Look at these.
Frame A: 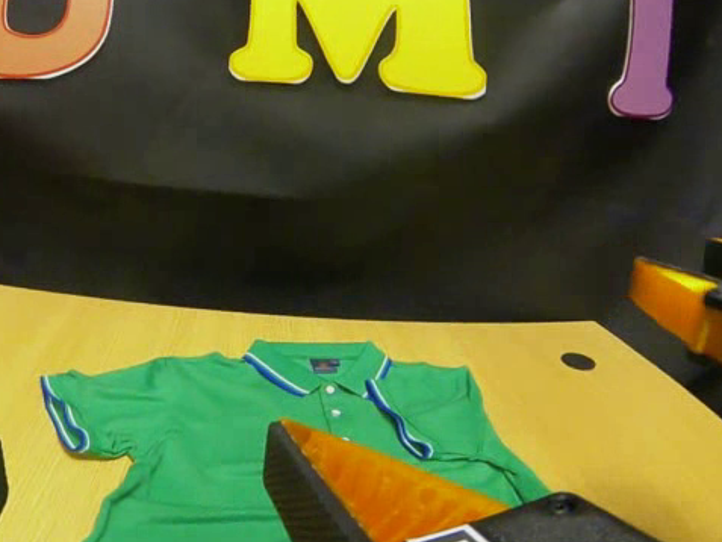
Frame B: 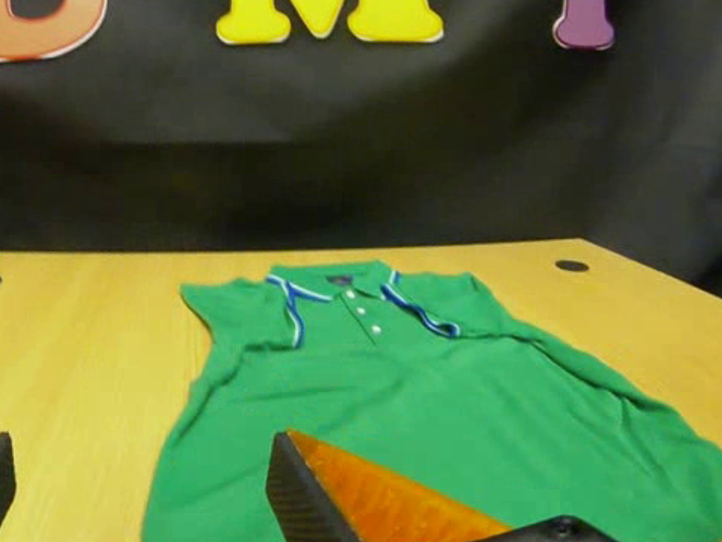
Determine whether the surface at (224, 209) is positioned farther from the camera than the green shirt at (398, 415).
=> yes
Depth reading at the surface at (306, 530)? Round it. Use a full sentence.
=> The surface at (306, 530) lies at roughly 10 cm from the camera.
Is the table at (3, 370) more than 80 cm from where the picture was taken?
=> no
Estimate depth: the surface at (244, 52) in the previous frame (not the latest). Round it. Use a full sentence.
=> Along the camera's viewing axis, the surface at (244, 52) in the previous frame (not the latest) is 55 cm out.
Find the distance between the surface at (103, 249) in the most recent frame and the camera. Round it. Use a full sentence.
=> The estimated depth of the surface at (103, 249) in the most recent frame from the camera is 66 cm.
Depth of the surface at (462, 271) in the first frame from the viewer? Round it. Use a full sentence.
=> The picture puts the surface at (462, 271) in the first frame at a depth of 74 cm.
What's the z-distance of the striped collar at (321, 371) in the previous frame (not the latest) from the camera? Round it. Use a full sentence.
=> The striped collar at (321, 371) in the previous frame (not the latest) appears at a camera distance of 50 cm.
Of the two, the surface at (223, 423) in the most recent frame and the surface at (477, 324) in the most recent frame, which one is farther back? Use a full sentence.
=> Measured from the camera, the farther of the surface at (223, 423) in the most recent frame and the surface at (477, 324) in the most recent frame is the surface at (477, 324) in the most recent frame.
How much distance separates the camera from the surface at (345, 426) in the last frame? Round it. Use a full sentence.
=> The surface at (345, 426) in the last frame sits 35 cm from the camera.
